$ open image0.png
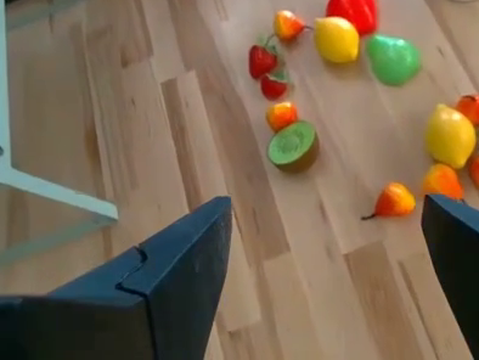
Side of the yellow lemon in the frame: right.
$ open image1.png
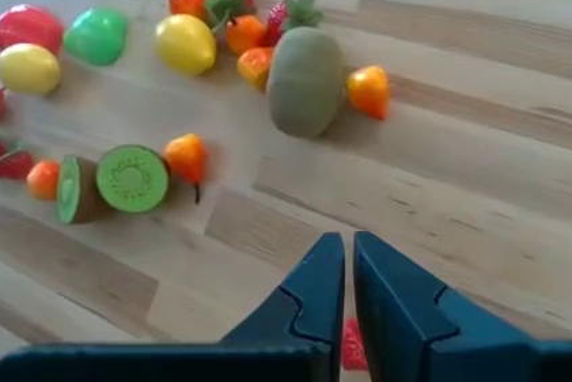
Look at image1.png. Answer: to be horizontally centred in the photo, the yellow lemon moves right.
